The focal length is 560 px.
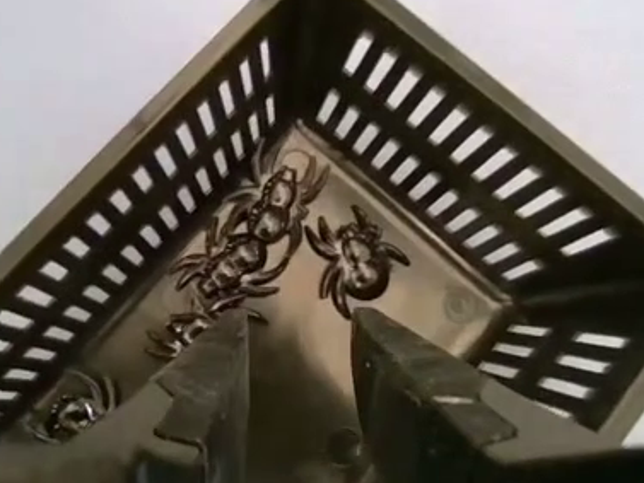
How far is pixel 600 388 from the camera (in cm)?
12.1

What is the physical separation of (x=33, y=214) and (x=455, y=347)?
12.8cm

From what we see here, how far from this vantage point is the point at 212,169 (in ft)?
0.479

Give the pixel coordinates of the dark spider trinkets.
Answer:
(265, 238)

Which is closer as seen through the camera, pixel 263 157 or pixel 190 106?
pixel 190 106

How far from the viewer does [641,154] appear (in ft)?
0.620

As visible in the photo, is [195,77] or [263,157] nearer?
[195,77]

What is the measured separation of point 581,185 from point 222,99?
0.271 feet

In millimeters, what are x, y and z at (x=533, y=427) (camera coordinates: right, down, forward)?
(23, 21, 66)

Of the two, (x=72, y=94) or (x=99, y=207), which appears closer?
(x=99, y=207)

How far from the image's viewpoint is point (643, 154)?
0.621 ft

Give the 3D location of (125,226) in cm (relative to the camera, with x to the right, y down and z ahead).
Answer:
(-4.6, -0.4, 12.6)

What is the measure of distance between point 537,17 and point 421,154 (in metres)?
0.080

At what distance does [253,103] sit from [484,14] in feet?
0.306

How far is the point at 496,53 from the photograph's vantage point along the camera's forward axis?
0.188 meters

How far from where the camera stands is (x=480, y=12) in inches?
7.47

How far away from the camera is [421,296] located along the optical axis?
0.543 ft

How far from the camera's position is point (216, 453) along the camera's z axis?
7.0cm
